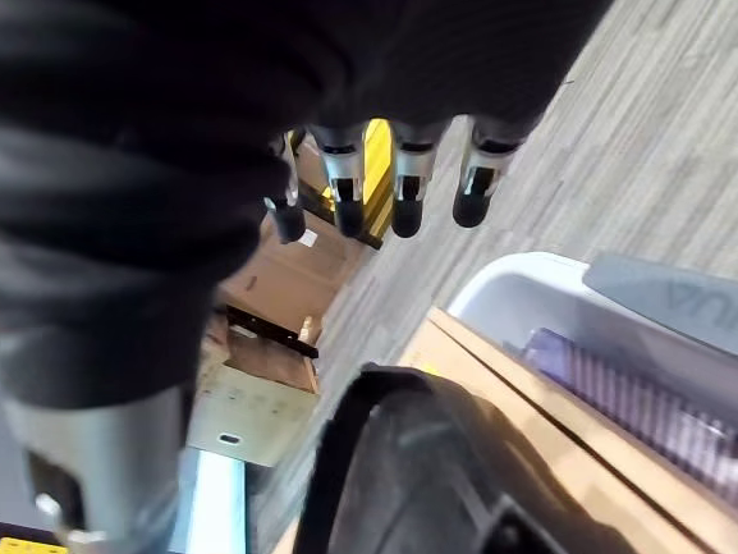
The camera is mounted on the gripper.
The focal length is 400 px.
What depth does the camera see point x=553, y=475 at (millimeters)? 166 millimetres
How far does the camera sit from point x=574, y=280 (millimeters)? 260 millimetres
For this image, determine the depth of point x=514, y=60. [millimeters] 80 millimetres
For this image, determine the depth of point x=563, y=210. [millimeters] 935 millimetres
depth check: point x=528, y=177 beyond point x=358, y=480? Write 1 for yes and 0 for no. 1
